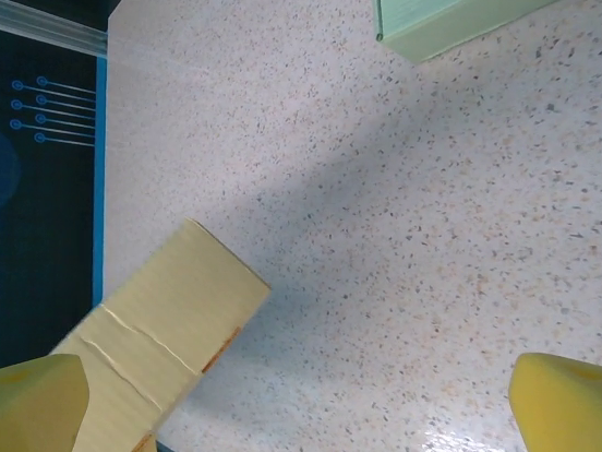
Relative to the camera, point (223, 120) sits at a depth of 46.5 centimetres.
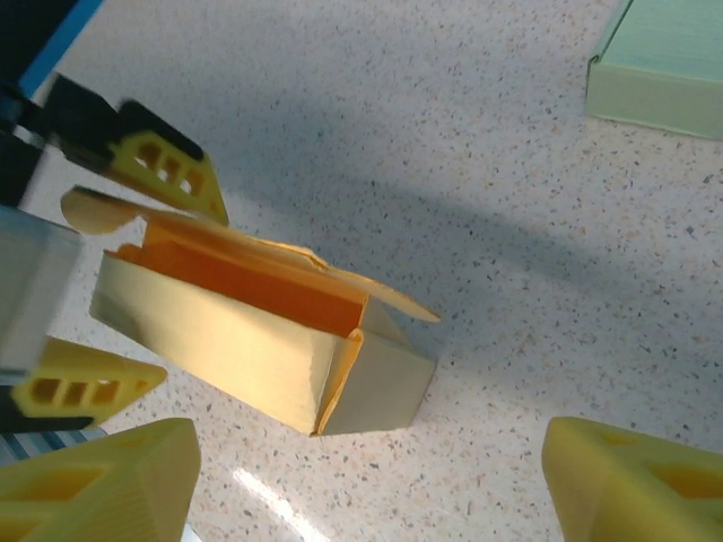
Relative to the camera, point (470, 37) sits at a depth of 33.0 centimetres.
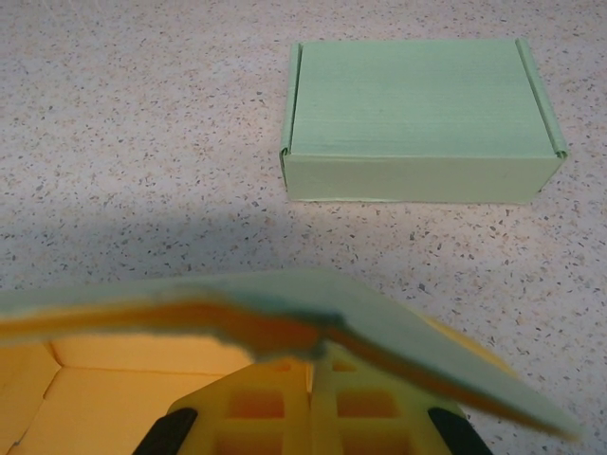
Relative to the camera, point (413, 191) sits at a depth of 22.0 centimetres.
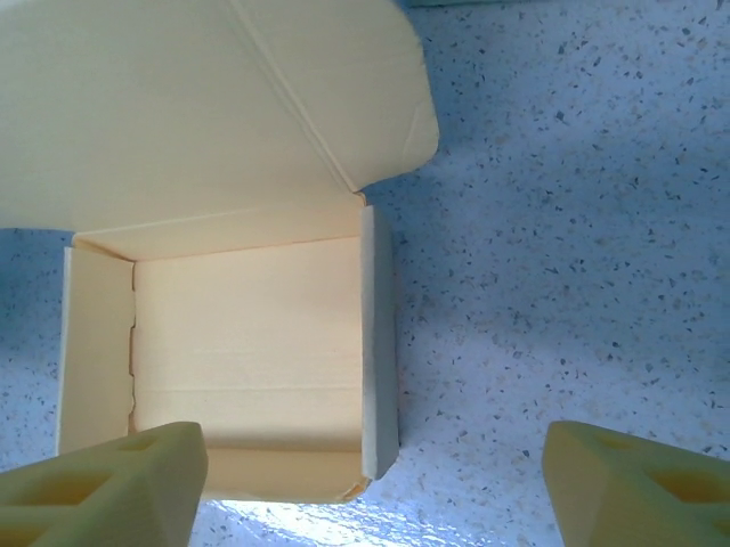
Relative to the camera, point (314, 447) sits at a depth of 20.3 centimetres.
